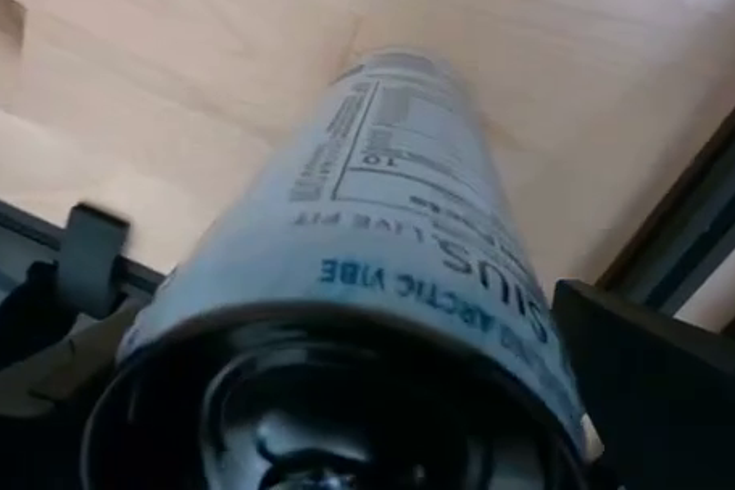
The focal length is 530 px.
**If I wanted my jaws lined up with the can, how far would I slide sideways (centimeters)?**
left 1.0 cm

